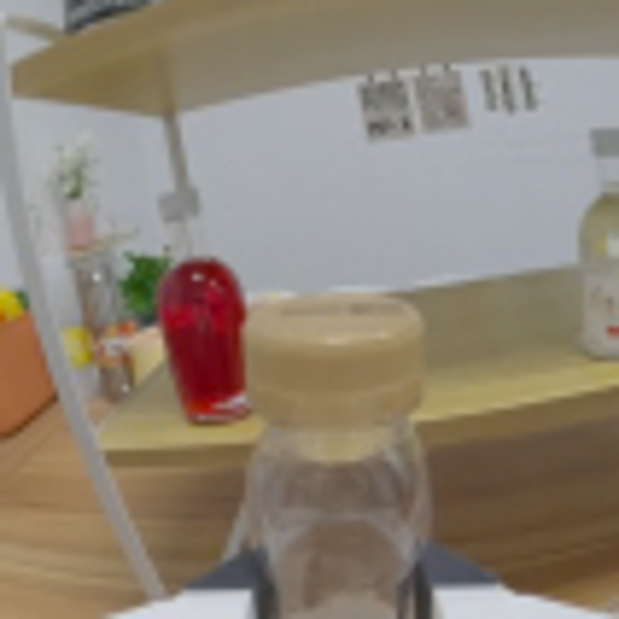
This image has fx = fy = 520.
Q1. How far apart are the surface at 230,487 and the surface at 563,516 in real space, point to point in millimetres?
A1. Around 282 mm

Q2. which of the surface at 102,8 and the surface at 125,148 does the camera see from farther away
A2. The surface at 125,148

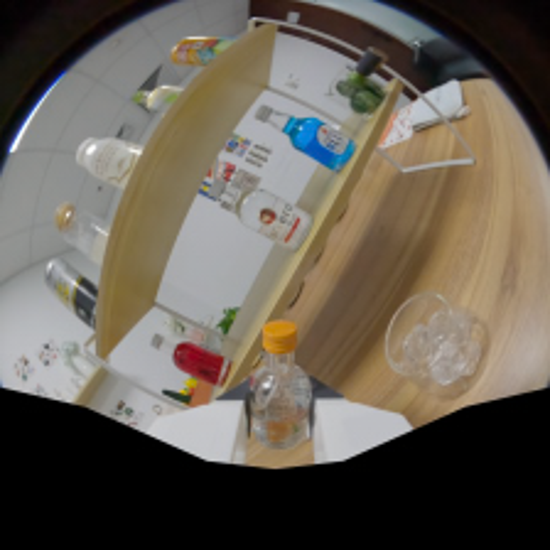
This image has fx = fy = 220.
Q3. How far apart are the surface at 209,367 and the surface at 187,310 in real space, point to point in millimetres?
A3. Around 1740 mm

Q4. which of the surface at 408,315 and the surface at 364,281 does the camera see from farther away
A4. The surface at 364,281

